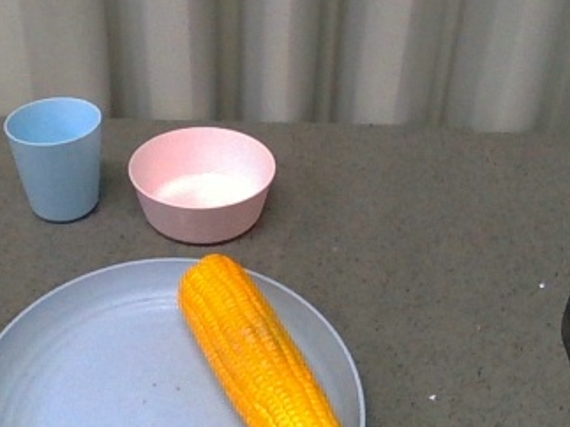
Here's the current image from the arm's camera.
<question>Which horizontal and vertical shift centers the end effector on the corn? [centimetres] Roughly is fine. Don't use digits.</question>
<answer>right three centimetres, down twenty-three centimetres</answer>
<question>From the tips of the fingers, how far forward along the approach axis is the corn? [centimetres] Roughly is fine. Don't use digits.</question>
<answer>twenty centimetres</answer>
